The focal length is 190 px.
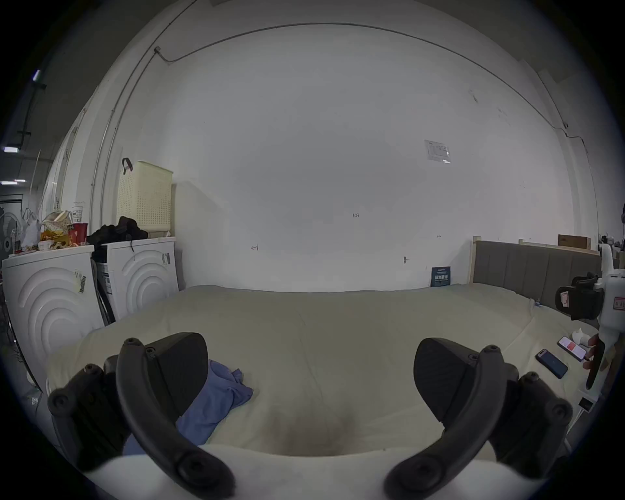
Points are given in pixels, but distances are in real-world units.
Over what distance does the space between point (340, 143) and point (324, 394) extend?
1.277 meters

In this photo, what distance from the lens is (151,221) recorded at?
887mm

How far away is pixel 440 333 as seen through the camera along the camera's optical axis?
1.676 feet

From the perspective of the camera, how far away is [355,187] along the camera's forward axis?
3.605ft

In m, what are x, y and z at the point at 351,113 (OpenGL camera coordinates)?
(0.267, 0.963, -1.043)

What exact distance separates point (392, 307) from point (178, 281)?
4.993 ft

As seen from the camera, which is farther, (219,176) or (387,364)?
(219,176)

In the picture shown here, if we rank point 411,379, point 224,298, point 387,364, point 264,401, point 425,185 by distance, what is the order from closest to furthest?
point 264,401, point 411,379, point 387,364, point 224,298, point 425,185

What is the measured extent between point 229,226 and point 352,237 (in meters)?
0.808

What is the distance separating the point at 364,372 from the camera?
0.388 m

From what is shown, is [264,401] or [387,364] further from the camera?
[387,364]

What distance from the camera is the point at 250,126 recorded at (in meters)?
1.087

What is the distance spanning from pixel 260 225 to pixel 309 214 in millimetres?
327

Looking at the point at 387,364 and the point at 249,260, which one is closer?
the point at 387,364

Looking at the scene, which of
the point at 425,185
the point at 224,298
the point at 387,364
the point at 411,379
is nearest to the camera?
the point at 411,379

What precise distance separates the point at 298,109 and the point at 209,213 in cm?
97.6

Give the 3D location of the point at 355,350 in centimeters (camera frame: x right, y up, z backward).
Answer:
(12.7, -29.6, -48.8)

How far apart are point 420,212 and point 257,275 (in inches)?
45.86

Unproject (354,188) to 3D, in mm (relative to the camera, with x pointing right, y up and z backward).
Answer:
(262, 389, -1100)

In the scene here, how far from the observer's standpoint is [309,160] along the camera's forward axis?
1.096 metres

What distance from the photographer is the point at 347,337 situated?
1.866 ft

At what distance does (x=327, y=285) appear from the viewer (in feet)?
3.793

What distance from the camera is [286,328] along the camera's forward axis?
63.4 centimetres
